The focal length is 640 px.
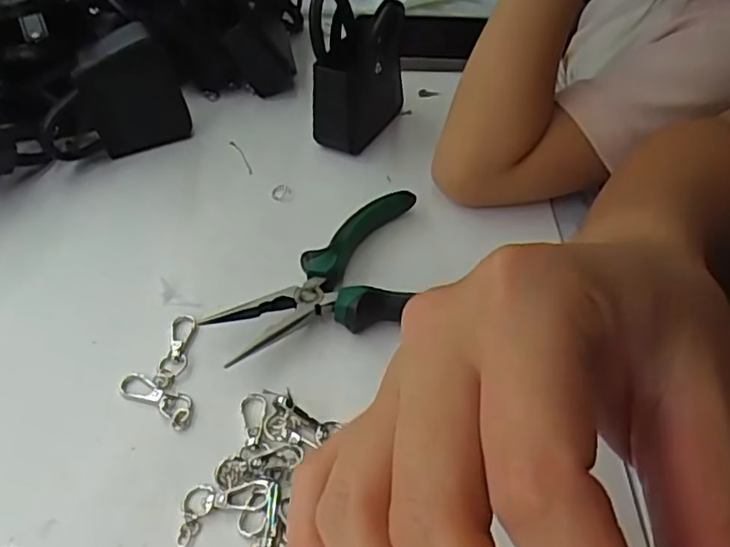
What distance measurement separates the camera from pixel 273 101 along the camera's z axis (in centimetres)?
49.5

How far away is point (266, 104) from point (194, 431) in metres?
0.282

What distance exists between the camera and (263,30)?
0.468m

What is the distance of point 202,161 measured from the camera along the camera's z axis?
448mm

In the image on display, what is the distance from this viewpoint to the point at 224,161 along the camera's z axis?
448 mm

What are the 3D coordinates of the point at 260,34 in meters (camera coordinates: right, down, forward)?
(-0.076, -0.172, 0.463)

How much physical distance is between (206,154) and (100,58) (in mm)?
91

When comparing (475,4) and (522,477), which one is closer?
(522,477)

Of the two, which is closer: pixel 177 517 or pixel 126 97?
pixel 177 517

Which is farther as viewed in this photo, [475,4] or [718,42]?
[475,4]

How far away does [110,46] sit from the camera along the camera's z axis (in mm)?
412

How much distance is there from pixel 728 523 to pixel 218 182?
0.377m

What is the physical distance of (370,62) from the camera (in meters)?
0.422

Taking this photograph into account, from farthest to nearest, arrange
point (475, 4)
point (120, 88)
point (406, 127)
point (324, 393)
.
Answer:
point (475, 4) > point (406, 127) > point (120, 88) > point (324, 393)

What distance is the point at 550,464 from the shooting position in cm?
10.6

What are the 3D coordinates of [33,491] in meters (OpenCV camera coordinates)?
(-0.146, 0.096, 0.276)

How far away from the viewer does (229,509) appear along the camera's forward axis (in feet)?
0.890

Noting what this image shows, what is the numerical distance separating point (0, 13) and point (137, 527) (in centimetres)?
31.9

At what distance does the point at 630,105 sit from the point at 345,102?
0.170 metres

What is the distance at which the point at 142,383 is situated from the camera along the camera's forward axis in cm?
31.5

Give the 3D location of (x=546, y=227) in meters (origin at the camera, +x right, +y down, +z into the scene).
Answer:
(0.112, -0.029, 0.405)

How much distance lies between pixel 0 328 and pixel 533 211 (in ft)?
1.060

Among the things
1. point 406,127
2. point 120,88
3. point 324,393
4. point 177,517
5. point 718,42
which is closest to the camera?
point 177,517
